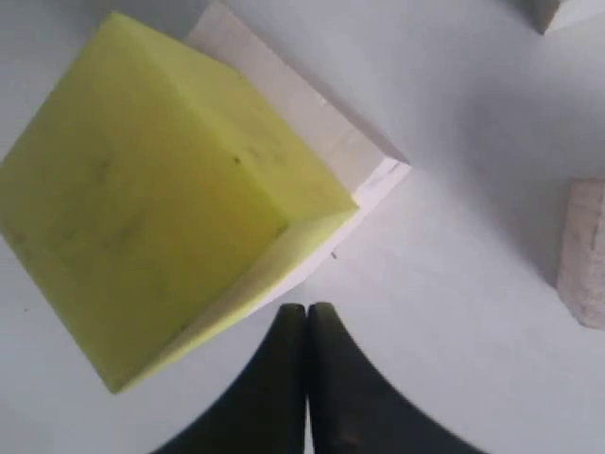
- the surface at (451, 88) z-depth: 21.2 cm
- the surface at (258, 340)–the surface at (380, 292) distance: 7.2 cm
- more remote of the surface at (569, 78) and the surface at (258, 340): The surface at (258, 340)
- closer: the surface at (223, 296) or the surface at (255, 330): The surface at (223, 296)
